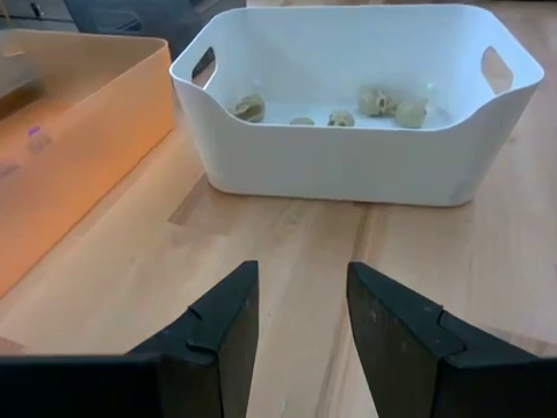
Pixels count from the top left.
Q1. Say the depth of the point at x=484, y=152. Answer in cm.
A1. approx. 21 centimeters

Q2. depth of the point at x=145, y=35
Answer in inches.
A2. approx. 14 inches

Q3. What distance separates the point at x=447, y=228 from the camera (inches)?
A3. approx. 9 inches

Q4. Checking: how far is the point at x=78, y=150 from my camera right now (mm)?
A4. approx. 223 millimeters

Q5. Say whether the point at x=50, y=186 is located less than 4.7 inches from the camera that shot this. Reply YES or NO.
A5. NO

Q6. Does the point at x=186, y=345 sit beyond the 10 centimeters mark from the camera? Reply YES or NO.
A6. NO

